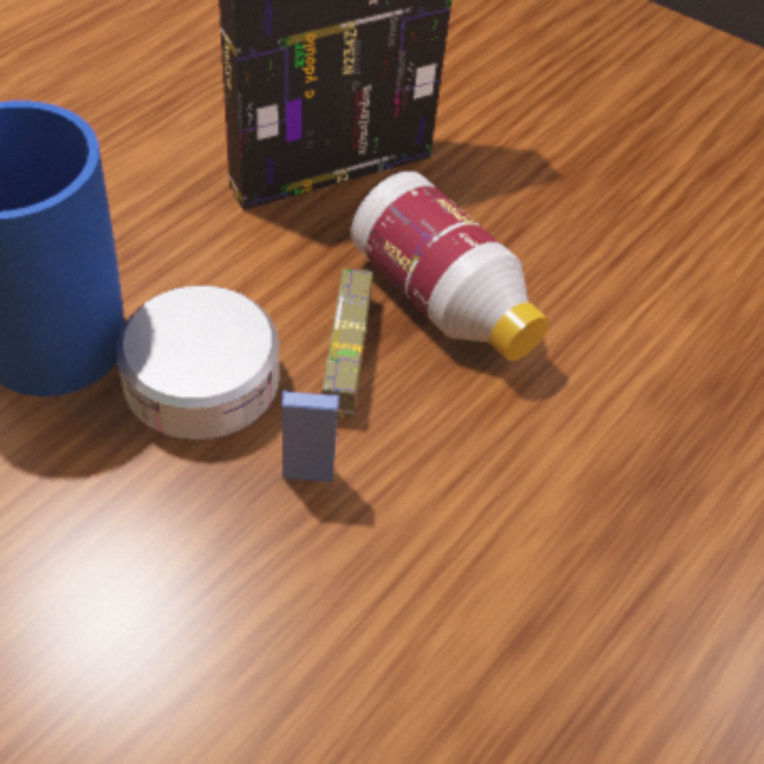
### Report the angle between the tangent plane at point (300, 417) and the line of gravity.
2°

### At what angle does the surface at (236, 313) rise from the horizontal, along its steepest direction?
0°

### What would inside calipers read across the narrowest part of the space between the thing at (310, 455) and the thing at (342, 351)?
3.3 cm

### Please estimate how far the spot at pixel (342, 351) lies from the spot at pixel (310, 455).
7.0 cm

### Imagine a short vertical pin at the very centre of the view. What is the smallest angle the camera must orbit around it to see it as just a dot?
39°

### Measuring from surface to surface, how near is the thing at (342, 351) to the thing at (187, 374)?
2.5 cm

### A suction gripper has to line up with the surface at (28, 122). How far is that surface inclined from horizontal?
90°

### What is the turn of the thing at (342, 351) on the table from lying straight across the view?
85°

